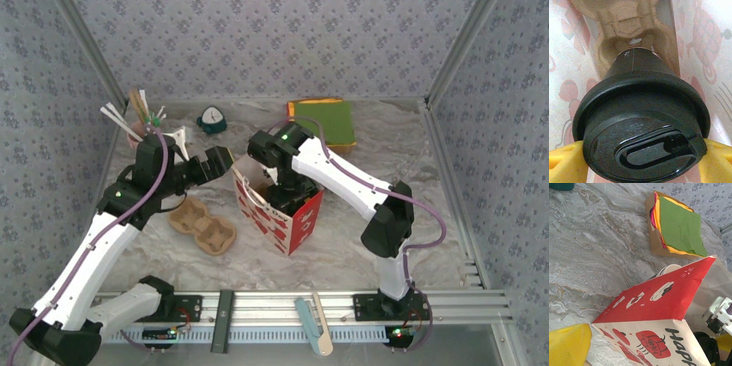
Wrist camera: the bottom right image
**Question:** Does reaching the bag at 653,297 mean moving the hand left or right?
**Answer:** left

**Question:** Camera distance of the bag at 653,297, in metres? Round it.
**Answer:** around 0.20m

